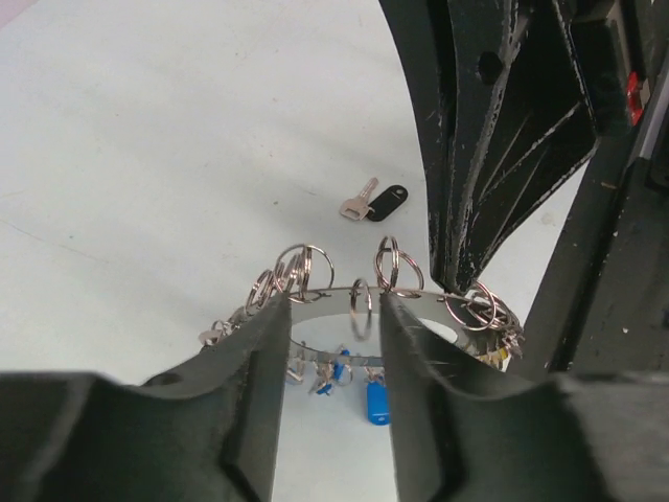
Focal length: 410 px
> If a banner gradually covered the image from the bottom up, which of the small silver key near <353, 208> or the blue tag near <377, 396> would be hidden first?
the blue tag
> If the photo were flipped upside down, which of the blue tag near <377, 396> or the black tag near <395, 194> would end up nearer the bottom edge?
the black tag
